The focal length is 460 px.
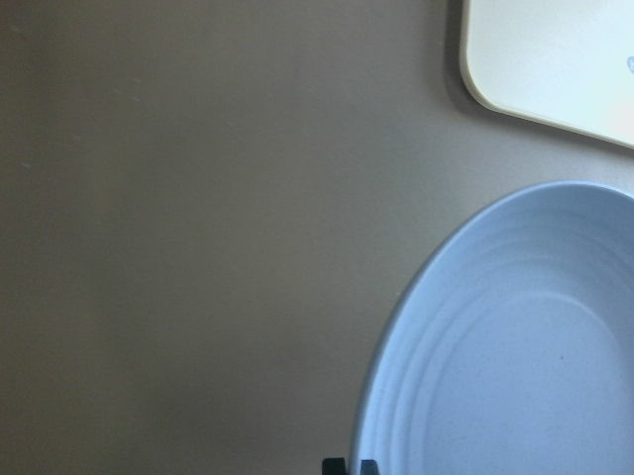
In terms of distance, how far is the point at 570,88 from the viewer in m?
0.363

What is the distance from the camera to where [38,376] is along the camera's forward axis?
0.214m

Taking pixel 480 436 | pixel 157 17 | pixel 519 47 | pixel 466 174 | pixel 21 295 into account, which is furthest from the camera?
pixel 519 47

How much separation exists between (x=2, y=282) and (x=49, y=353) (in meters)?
0.039

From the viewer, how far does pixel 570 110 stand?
361 millimetres

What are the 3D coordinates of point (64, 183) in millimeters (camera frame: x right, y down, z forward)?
(-121, -27, 221)

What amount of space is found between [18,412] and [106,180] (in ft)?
0.377

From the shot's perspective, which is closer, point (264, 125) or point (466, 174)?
point (264, 125)

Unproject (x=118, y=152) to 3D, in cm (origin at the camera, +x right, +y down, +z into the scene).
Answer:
(-10.0, -4.4, 23.1)

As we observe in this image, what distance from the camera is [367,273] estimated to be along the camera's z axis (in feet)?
0.942

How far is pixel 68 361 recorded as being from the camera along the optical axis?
219 mm

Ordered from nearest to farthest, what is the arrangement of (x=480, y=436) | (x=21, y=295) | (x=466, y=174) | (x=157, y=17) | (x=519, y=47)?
(x=480, y=436), (x=21, y=295), (x=157, y=17), (x=466, y=174), (x=519, y=47)

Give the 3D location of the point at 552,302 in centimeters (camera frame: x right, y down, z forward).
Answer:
(10.7, 2.8, 21.0)

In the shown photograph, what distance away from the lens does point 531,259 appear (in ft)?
0.665

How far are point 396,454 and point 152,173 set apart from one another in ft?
0.574

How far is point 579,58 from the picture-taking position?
0.370 metres

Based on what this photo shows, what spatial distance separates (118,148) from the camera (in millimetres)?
231

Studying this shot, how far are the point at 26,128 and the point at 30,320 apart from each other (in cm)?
9.0

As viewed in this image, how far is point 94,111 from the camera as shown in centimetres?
22.8

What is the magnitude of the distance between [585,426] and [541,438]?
0.091ft

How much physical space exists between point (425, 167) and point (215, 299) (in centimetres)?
16.2

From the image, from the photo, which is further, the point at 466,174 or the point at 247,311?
the point at 466,174
